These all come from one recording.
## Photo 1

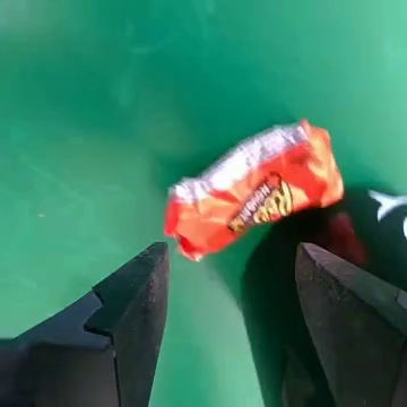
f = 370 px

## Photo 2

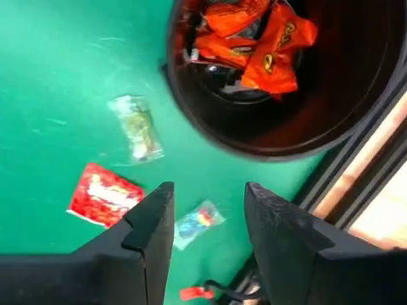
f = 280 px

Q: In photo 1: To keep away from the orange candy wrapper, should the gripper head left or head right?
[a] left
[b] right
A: [a] left
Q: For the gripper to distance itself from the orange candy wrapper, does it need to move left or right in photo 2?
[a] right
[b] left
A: [b] left
